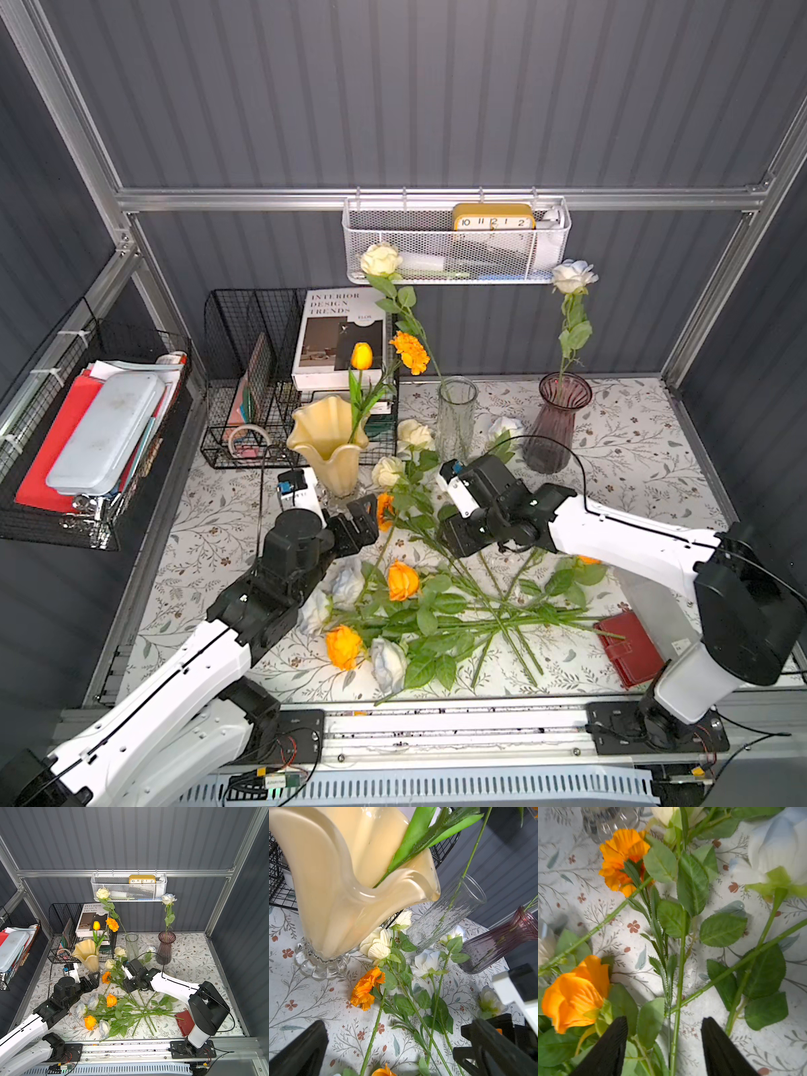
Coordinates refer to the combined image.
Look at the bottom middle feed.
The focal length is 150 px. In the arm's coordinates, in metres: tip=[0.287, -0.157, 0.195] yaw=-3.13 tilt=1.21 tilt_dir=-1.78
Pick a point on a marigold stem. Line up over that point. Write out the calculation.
Marigold stem: pixel (375, 1028)
Spot straight below the gripper: (333, 1052)
Gap right in the picture ≈ 0.051 m
Gap up in the picture ≈ 0.030 m
Picture right, in the arm's axes = (cos(yaw), sin(yaw)) = (cos(-3.13), sin(-3.13)) = (-1.000, -0.012)
Picture up, in the arm's axes = (-sin(yaw), cos(yaw)) = (0.012, -1.000)
Move = gap right × picture right + gap up × picture up = 0.051 × (-1.000, -0.012) + 0.030 × (0.012, -1.000) = (-0.051, -0.031) m
Goal = tip + move = (0.287, -0.157) + (-0.051, -0.031) = (0.236, -0.188) m
Distance to move = √((-0.051)² + (-0.031)²) = 0.060 m
Lined up already (within 0.02 m)? 0.060 ≥ 0.02, so no
